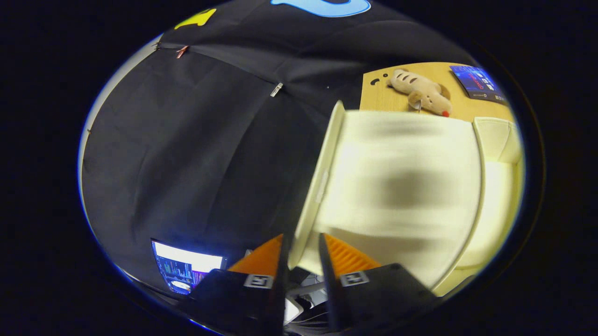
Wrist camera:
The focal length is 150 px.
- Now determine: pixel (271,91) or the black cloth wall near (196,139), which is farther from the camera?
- Pixel (271,91)
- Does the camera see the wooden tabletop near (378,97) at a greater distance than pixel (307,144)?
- No
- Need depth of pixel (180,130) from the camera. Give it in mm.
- 481 mm
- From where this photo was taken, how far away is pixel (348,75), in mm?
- 615 mm
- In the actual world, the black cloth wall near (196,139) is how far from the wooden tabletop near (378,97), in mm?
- 757 mm
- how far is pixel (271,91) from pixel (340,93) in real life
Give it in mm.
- 392 mm
